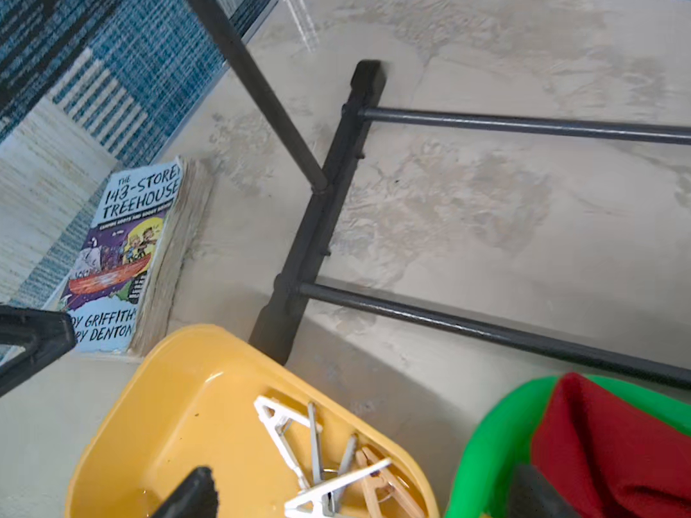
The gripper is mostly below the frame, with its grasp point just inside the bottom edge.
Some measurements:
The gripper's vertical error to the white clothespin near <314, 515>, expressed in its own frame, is 191mm down.
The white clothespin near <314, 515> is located 230mm from the end effector's fingertips.
